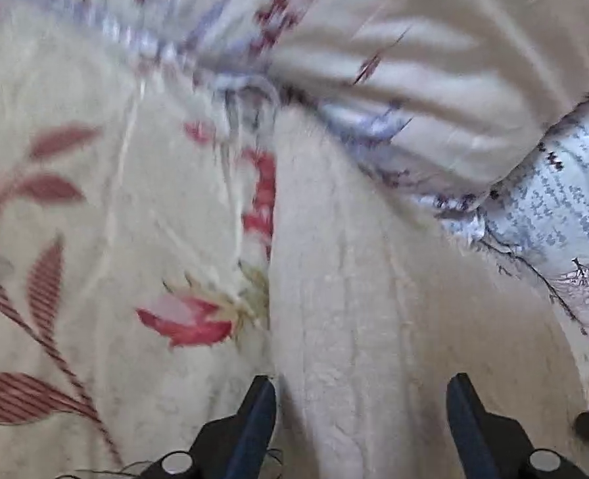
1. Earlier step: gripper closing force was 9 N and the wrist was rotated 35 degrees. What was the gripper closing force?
The gripper closing force was 9 N.
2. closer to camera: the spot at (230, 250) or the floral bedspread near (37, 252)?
The floral bedspread near (37, 252).
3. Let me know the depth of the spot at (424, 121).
Roughly 0.224 m.
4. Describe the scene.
A plain cream fabric item lies bunched up on a pale cloth printed with red leaves and a pinkish-red flower. Behind it are more fabrics with floral patterns, some with blue and purple tones. Dark gripper fingers reach in from the bottom edge.
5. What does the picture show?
The picture shows a gripper close to a plain cream fabric item resting among floral-patterned fabrics.
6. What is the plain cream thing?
It is a piece of soft, cream-coloured fabric with raised ridges.
